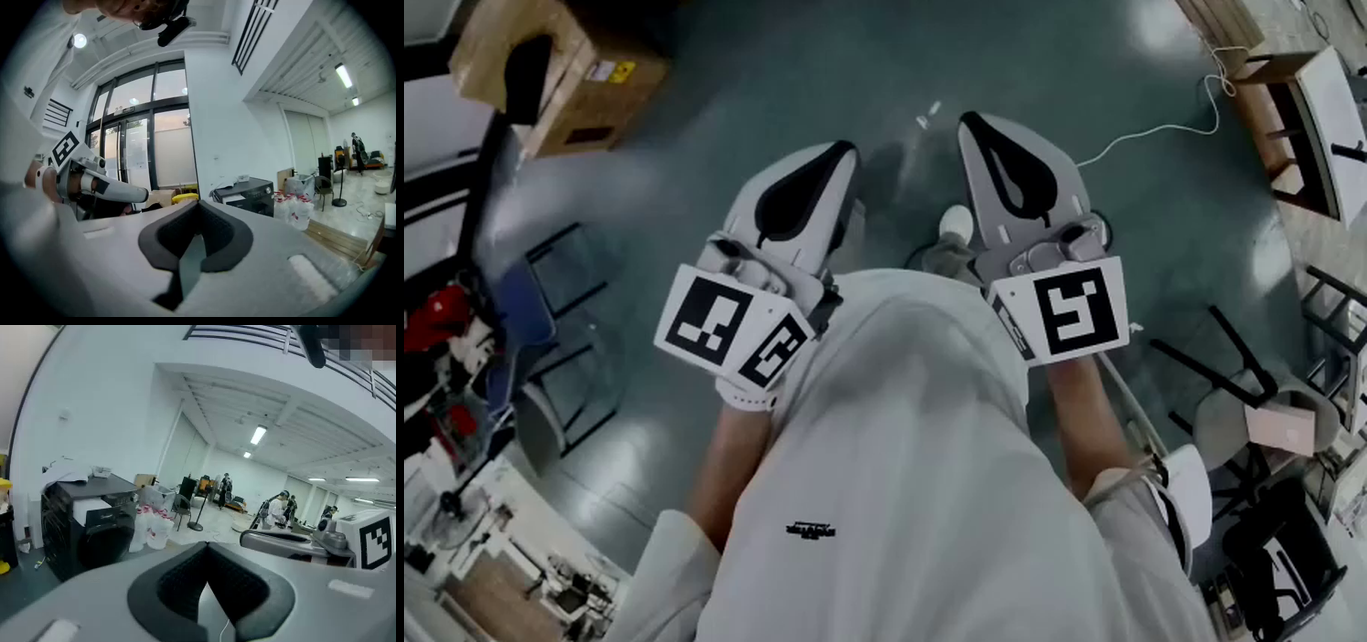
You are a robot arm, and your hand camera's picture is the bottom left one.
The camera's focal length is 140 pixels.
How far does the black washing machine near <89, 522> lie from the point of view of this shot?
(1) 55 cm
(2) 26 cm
1
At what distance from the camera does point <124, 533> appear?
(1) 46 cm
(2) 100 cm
2
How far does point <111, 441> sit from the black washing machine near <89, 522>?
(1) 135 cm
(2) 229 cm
1
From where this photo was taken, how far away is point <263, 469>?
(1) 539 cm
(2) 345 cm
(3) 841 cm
1
